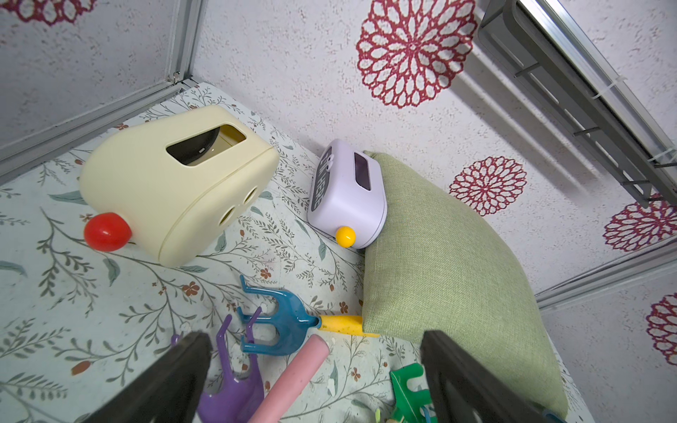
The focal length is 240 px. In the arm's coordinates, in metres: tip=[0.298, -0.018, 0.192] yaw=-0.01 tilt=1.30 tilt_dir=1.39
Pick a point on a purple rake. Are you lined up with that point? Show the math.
Purple rake: at (235, 394)
Spot straight below the gripper: (215, 404)
Error right in the image ≈ 0.016 m
Error up in the image ≈ 0.008 m
Image right, in the arm's axes = (cos(yaw), sin(yaw)) = (cos(-0.01), sin(-0.01)) = (1.000, -0.010)
Image up, in the arm's axes = (-sin(yaw), cos(yaw)) = (0.010, 1.000)
Move = error right × image right + error up × image up = 0.016 × (1.000, -0.010) + 0.008 × (0.010, 1.000) = (0.016, 0.008) m
Goal = tip + move = (0.298, -0.018) + (0.016, 0.008) = (0.314, -0.010) m
Length of the move = √(0.016² + 0.008²) = 0.018 m
Lined up (within 0.02 m)? 0.018 < 0.02, so yes
